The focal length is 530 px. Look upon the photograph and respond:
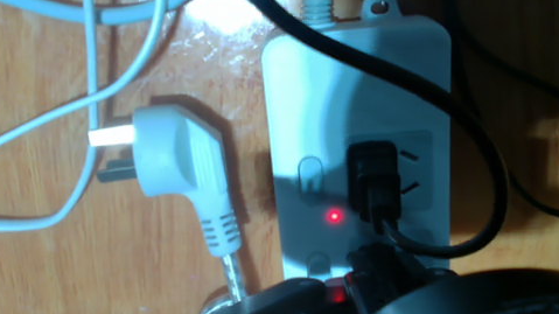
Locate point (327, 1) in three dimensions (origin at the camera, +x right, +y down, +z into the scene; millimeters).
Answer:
(18, -59, 198)

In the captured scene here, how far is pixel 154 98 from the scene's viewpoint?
0.229 m

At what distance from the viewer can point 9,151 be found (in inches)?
9.33

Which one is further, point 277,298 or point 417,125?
point 417,125

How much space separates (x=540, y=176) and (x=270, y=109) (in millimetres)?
131

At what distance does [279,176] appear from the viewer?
0.680 ft

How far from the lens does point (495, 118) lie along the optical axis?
0.752 ft

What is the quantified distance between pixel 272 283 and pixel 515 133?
0.432 feet

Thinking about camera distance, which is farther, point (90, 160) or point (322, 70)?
point (90, 160)

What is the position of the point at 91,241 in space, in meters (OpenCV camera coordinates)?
(-0.088, 0.039, 0.251)

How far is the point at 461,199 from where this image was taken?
0.794 ft

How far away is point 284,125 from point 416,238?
0.237 ft

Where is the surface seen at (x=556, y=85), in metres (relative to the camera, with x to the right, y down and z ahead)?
(0.119, -0.031, 0.225)

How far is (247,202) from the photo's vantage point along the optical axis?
0.801ft

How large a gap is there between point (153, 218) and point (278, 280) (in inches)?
2.62

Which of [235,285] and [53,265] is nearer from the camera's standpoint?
[235,285]

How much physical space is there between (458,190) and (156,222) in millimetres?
140

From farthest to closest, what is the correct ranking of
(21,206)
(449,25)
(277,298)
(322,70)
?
(21,206)
(449,25)
(322,70)
(277,298)

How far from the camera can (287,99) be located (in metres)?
0.196

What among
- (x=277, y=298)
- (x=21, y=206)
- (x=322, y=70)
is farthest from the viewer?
(x=21, y=206)

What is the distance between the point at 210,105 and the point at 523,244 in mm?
160

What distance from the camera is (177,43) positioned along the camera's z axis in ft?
0.725

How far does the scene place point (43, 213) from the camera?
0.247 meters
